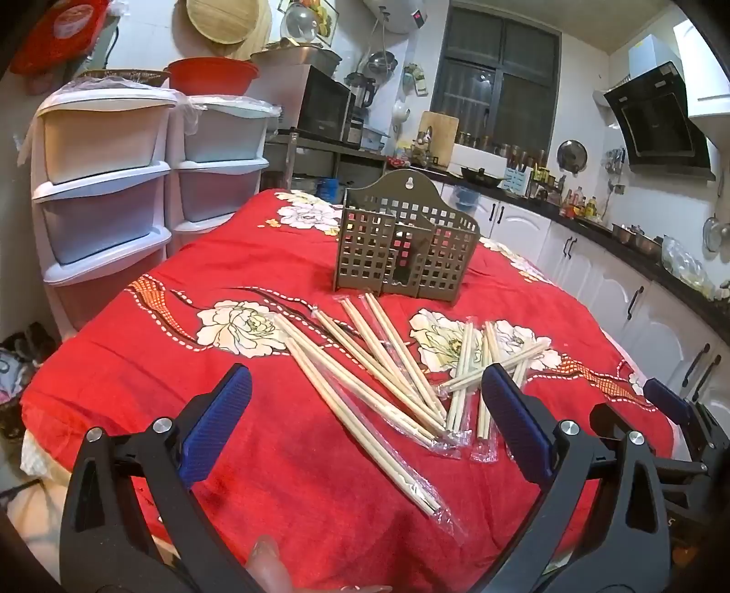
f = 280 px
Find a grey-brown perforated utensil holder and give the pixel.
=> (x=404, y=246)
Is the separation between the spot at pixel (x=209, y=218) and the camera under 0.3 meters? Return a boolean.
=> False
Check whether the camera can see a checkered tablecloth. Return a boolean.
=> False
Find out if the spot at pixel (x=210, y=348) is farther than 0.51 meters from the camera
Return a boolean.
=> False
